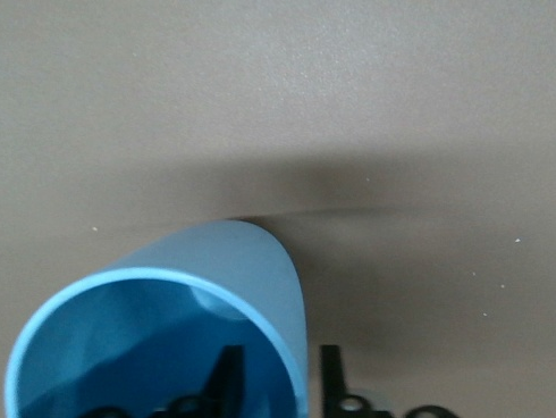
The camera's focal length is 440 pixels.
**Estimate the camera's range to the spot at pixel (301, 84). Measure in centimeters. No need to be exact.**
19 cm

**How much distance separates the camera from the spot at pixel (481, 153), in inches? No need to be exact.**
8 in

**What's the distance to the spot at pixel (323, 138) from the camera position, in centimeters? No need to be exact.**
20 cm

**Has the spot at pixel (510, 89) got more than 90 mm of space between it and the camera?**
yes

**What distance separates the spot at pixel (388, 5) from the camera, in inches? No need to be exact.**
7 in

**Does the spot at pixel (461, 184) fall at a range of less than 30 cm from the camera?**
yes

